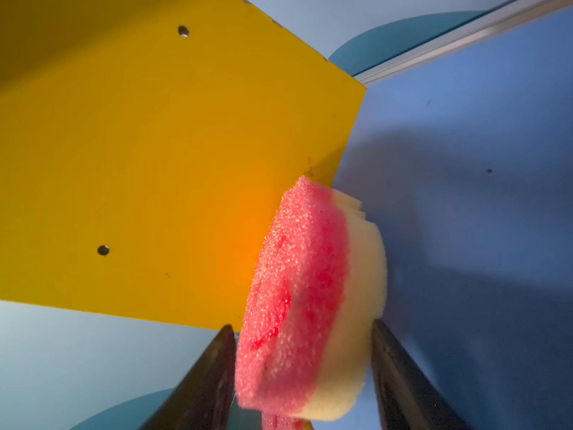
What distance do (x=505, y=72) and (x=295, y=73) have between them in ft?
0.381

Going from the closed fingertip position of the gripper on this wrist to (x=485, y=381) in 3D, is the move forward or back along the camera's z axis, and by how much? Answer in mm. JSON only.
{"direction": "back", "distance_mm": 21}

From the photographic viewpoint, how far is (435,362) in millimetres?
91

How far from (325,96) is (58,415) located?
776 mm

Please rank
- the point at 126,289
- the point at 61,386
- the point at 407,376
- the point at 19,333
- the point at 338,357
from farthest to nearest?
the point at 61,386 → the point at 19,333 → the point at 126,289 → the point at 338,357 → the point at 407,376

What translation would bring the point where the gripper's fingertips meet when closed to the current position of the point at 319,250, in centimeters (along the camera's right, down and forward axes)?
(1.0, -3.0, 0.3)

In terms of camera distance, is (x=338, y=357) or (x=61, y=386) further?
(x=61, y=386)

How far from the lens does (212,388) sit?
7.7 centimetres

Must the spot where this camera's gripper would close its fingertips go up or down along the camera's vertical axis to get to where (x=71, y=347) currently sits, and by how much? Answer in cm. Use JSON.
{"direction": "down", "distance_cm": 20.3}

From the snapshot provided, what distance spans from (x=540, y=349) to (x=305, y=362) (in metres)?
0.071

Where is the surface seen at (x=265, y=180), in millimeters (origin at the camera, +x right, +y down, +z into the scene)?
(-14, -23, 171)

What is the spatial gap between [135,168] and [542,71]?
193 mm

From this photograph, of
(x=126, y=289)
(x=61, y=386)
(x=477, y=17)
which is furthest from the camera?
(x=61, y=386)

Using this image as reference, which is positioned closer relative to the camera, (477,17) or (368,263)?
(368,263)

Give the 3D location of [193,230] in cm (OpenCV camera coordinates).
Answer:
(-6.0, 0.8, 16.1)

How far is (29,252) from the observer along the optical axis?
0.445ft

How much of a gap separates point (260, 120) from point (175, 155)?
5.8 cm

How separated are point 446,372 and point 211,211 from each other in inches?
5.55

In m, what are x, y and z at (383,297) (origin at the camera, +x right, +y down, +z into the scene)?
(0.042, 0.032, 0.104)

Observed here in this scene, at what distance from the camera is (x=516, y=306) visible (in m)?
0.074

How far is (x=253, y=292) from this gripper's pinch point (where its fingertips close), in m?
0.071

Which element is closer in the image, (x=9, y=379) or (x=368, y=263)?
(x=368, y=263)

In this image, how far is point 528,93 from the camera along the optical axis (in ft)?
0.273

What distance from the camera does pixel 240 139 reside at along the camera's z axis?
0.521 feet

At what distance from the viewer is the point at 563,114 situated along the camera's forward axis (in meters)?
0.073

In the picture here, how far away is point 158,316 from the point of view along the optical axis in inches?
6.59

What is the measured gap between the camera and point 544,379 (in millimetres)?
65
